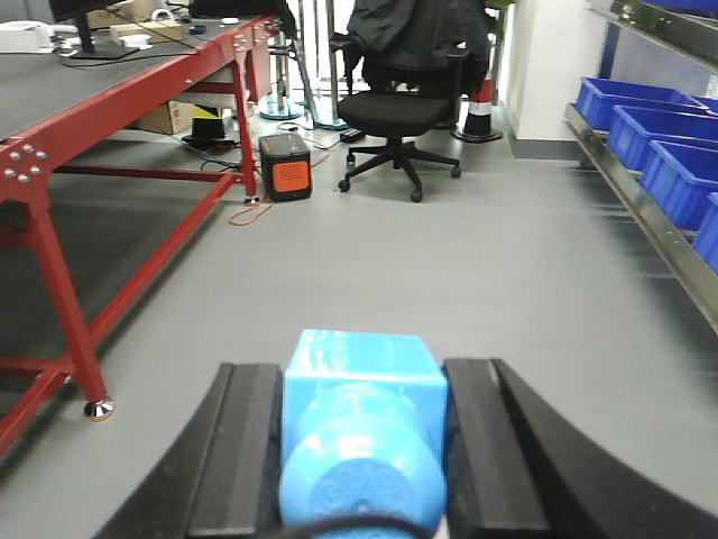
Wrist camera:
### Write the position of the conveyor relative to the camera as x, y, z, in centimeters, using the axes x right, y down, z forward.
(93.9, -11.2, 179.4)

